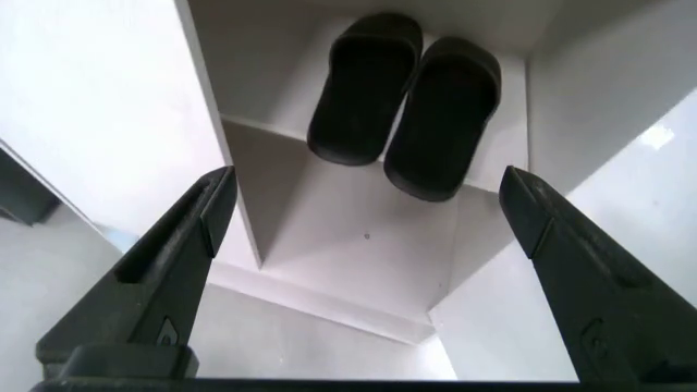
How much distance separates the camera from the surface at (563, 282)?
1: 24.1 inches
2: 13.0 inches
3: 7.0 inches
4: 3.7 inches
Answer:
4
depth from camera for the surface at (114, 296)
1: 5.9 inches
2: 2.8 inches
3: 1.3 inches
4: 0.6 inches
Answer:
2
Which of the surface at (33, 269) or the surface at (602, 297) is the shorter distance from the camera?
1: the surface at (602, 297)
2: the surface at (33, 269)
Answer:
1
